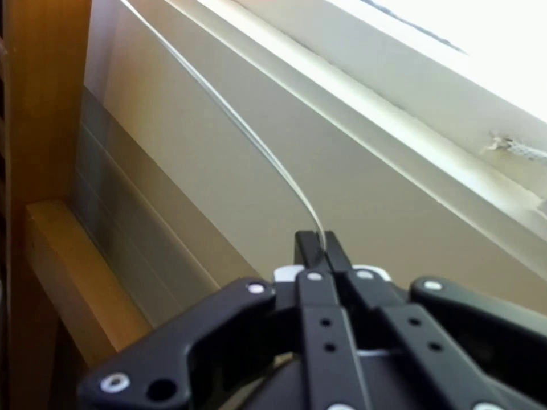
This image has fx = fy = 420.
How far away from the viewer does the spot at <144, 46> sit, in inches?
The depth is 15.3in.

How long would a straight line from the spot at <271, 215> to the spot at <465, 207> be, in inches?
Approximately 5.4in.

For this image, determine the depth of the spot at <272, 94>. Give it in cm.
Looks like 30.2cm.

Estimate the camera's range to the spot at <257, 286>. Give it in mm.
Depth: 120mm.

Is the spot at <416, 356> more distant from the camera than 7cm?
yes

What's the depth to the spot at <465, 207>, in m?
0.237m or so.

